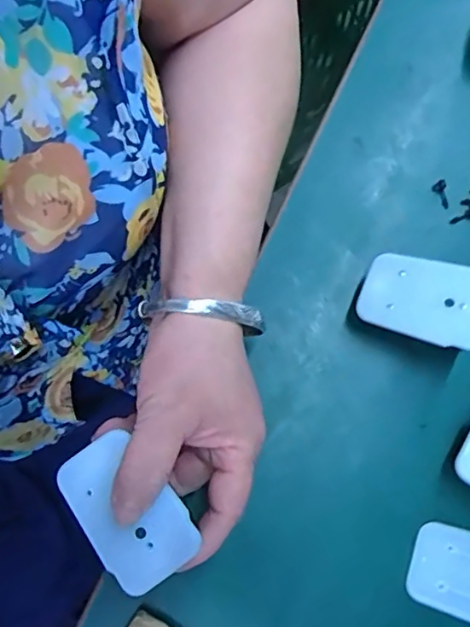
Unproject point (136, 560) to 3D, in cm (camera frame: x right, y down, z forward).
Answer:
(-4.5, 11.4, 24.8)

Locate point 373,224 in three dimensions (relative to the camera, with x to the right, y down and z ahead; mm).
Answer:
(85, -54, 347)

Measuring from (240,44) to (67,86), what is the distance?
0.124 metres

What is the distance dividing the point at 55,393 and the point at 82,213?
150 millimetres

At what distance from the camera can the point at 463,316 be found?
0.296 metres

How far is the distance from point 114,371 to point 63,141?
189mm

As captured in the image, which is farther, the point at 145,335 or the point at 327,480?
the point at 145,335

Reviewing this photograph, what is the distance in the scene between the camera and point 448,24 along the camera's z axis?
385 mm

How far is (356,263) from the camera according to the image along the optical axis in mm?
342

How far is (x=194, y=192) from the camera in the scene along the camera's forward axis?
28.3 centimetres

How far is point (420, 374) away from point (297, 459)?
3.49 inches

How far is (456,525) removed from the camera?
303 mm

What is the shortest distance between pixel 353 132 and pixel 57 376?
246 millimetres

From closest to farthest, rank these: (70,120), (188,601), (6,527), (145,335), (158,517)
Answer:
(70,120) < (158,517) < (188,601) < (145,335) < (6,527)

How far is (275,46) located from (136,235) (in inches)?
5.26

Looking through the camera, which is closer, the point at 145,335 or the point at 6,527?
the point at 145,335

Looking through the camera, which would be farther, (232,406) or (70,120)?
(232,406)

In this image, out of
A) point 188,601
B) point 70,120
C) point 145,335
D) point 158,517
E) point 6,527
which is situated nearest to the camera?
point 70,120

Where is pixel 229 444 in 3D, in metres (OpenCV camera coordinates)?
(-0.002, 0.062, 0.256)

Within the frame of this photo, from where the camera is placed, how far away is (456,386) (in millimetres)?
326

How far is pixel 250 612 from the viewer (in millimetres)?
296

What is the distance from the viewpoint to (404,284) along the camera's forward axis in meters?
0.313

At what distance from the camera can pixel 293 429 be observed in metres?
0.327
